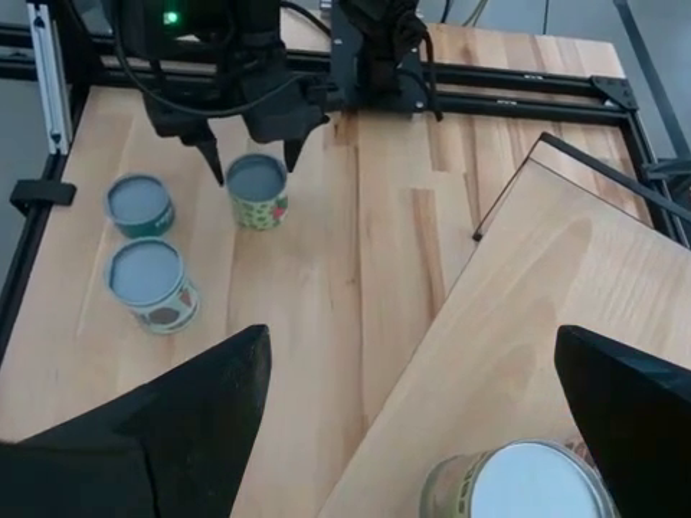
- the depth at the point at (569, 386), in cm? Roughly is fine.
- 10 cm
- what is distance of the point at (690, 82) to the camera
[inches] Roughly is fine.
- 84 in
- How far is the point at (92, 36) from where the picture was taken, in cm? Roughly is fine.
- 61 cm
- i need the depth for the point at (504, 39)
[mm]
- 719 mm
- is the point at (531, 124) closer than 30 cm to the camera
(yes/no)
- no
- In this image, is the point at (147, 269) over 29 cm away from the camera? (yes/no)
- yes
